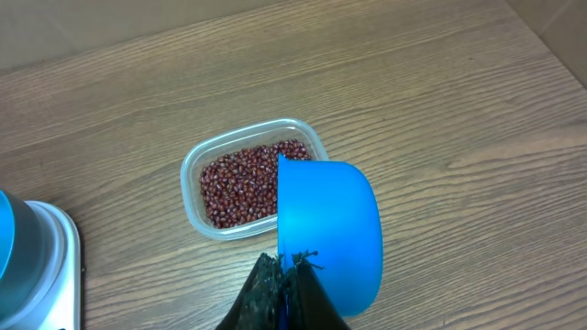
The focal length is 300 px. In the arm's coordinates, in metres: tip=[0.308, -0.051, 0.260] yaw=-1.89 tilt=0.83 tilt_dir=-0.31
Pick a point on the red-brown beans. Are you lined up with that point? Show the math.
Red-brown beans: at (240, 181)
Going straight down, the gripper lands at: (294, 285)
Error right in the picture ≈ -0.061 m
Error up in the picture ≈ 0.109 m
Picture right, in the arm's axes = (cos(yaw), sin(yaw)) = (cos(-1.89), sin(-1.89)) = (-0.314, -0.949)
Picture up, in the arm's axes = (-sin(yaw), cos(yaw)) = (0.949, -0.314)
Move = error right · picture right + error up · picture up = -0.061 · (-0.314, -0.949) + 0.109 · (0.949, -0.314) = (0.123, 0.024) m
Target = tip + move = (0.308, -0.051) + (0.123, 0.024) = (0.431, -0.027) m
Distance to move = √(0.123² + 0.024²) = 0.125 m
Lined up (within 0.02 m)? 0.125 ≥ 0.02, so no
